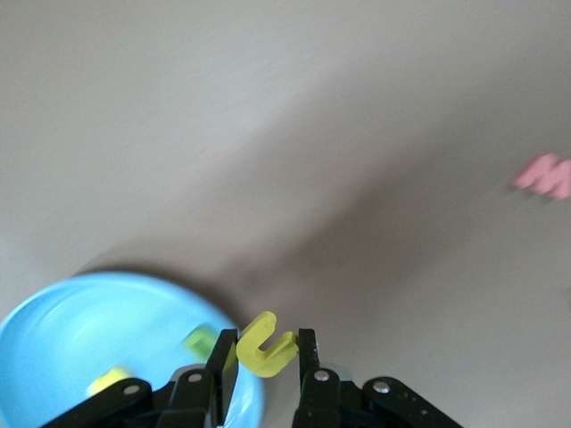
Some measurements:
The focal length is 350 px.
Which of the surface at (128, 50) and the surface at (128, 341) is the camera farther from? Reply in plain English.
Given the surface at (128, 50) and the surface at (128, 341), the farther one from the lens is the surface at (128, 341).
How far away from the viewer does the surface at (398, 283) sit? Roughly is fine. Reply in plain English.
The distance between the camera and the surface at (398, 283) comes out to 10 in.
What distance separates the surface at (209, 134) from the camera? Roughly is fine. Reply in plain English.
The camera is separated from the surface at (209, 134) by 9 in.
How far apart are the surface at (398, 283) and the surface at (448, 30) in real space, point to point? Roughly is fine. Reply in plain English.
The Euclidean distance from the surface at (398, 283) to the surface at (448, 30) measures 7 in.
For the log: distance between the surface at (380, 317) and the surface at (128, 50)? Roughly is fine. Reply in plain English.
The estimated distance from the surface at (128, 50) to the surface at (380, 317) is 10 in.
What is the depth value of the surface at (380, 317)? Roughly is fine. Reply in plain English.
Looking through the camera, the surface at (380, 317) is about 10 in away.
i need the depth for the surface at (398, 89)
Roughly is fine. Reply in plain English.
Looking through the camera, the surface at (398, 89) is about 9 in away.
